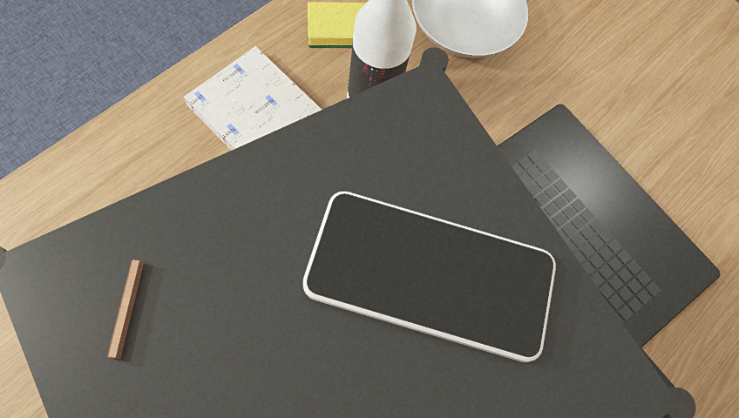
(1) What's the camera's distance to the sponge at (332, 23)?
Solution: 90.1 cm
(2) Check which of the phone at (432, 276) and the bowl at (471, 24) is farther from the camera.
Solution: the bowl
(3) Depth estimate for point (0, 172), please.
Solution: 147.3 cm
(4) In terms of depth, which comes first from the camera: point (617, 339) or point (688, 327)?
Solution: point (617, 339)
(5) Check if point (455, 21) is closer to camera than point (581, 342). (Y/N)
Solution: N
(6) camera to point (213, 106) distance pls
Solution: 83.5 cm
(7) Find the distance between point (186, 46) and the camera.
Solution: 165.9 cm
